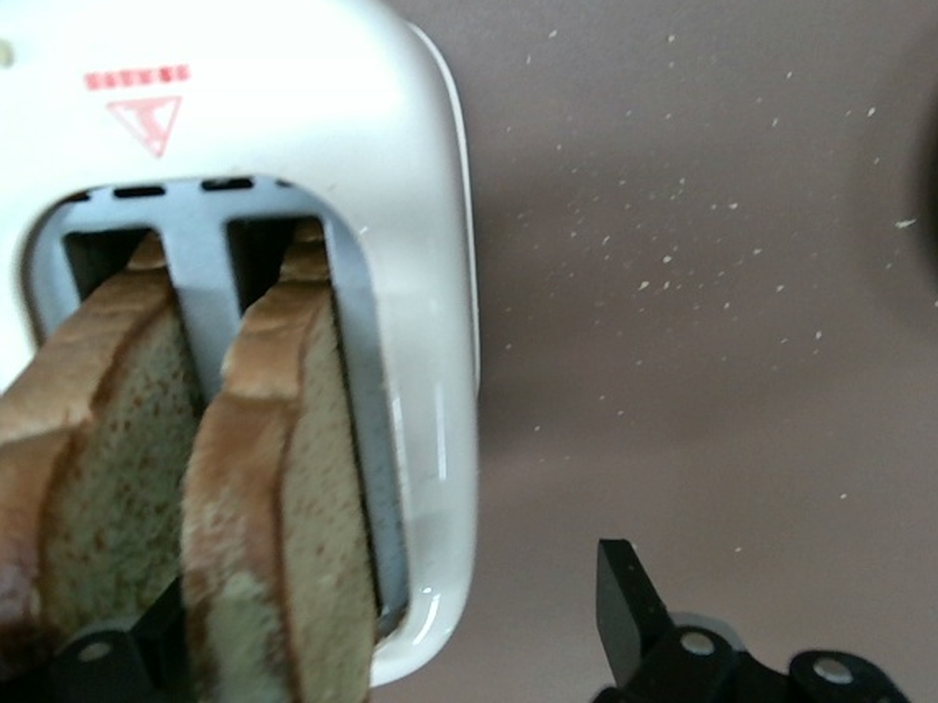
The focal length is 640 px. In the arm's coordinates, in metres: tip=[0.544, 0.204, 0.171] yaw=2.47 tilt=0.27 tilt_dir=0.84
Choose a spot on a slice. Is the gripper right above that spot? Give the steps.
Slice: at (55, 526)
Spot straight below the gripper: (426, 509)
Error right in the picture: about -0.060 m
Error up in the picture: about 0.043 m (as if seen from straight overhead; perspective puts the point's pixel below the landing spot)
Picture right, in the arm's axes = (cos(yaw), sin(yaw)) = (cos(2.47), sin(2.47)) = (-0.783, 0.622)
Picture up, in the arm's axes = (-sin(yaw), cos(yaw)) = (-0.622, -0.783)
Move = error right * picture right + error up * picture up = -0.060 * (-0.783, 0.622) + 0.043 * (-0.622, -0.783) = (0.020, -0.071) m
Goal = tip + move = (0.544, 0.204) + (0.020, -0.071) = (0.564, 0.133) m
Length of the move = sqrt(0.020^2 + (-0.071)^2) = 0.074 m
Lined up (within 0.02 m)? 0.074 >= 0.02, so no
